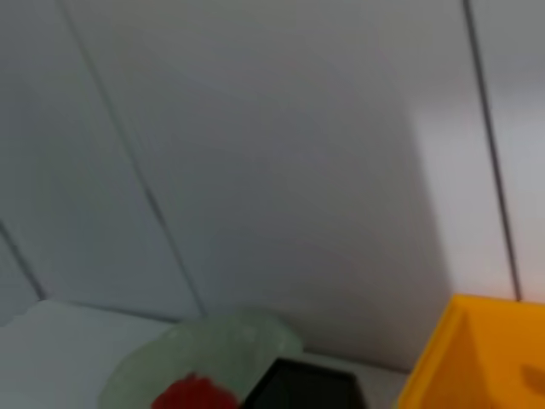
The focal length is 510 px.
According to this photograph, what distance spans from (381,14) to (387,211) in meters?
0.156

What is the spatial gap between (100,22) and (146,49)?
0.200 ft

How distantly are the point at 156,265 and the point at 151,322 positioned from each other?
4.29 inches

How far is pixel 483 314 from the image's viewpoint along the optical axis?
402 mm

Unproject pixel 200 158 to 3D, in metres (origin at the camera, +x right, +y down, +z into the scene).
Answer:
(-0.079, -0.049, 0.526)

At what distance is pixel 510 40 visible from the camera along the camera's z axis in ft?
1.053

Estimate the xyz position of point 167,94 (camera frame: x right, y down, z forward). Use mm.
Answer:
(-109, -109, 507)

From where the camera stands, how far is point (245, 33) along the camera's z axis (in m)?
0.423

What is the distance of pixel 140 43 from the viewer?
1.624ft

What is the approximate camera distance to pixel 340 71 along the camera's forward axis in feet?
1.285

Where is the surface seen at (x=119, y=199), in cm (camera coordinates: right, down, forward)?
(-19.6, -0.7, 64.1)

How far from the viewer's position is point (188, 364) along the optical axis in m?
0.566

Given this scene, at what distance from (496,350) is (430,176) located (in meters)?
0.147

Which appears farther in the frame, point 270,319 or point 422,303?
point 270,319

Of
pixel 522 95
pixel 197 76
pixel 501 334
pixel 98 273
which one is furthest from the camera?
pixel 98 273

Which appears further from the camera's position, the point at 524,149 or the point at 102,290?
the point at 102,290

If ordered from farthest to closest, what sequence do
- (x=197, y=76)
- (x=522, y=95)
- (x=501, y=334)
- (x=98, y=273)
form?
(x=98, y=273), (x=197, y=76), (x=501, y=334), (x=522, y=95)

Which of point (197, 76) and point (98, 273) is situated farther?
point (98, 273)

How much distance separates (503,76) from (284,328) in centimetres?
32.7

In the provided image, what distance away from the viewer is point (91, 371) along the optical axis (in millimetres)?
664

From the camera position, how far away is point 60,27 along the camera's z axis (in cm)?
54.8

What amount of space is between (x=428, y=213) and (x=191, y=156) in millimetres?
249

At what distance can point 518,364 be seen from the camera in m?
0.404
